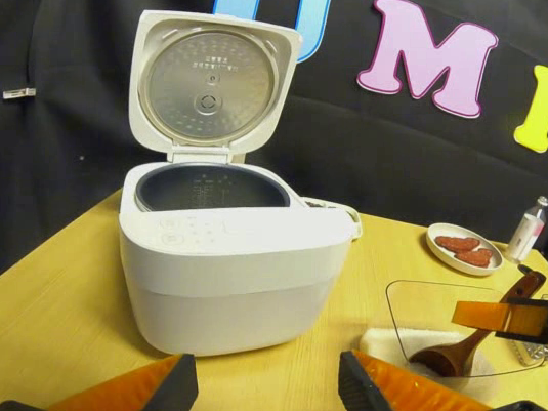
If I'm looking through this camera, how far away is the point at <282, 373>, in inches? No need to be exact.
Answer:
about 13 in
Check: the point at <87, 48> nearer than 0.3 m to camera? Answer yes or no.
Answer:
no
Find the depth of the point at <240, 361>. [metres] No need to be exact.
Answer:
about 0.34 m
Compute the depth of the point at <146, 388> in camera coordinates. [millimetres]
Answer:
about 105 mm
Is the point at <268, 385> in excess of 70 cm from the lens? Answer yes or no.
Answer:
no
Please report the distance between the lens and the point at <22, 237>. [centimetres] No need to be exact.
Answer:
about 80 cm
